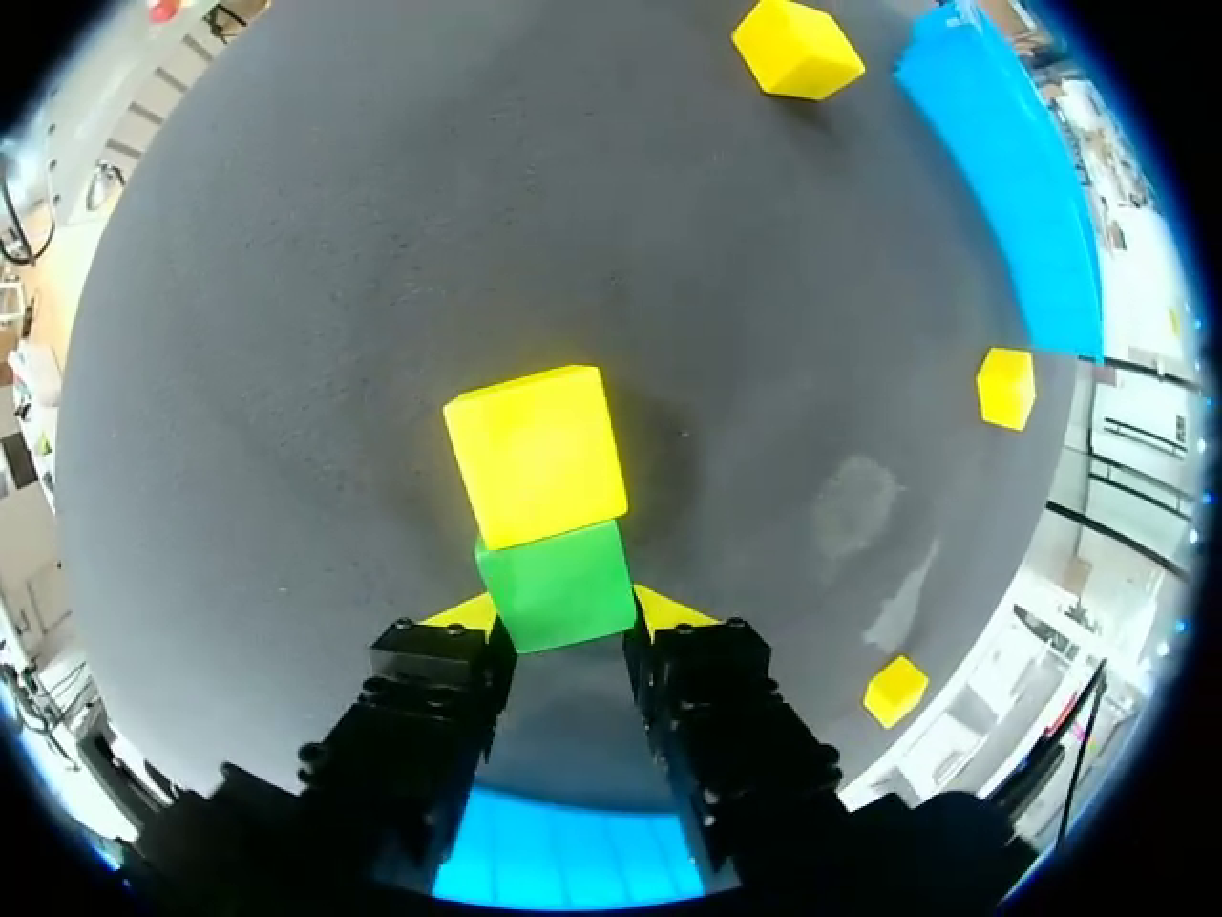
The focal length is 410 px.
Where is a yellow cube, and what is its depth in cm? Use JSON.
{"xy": [531, 438], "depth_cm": 7.1}
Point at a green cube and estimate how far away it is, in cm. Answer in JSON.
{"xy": [562, 591], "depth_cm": 7.6}
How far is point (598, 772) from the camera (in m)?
0.14
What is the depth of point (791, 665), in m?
0.13
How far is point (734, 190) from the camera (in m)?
0.09
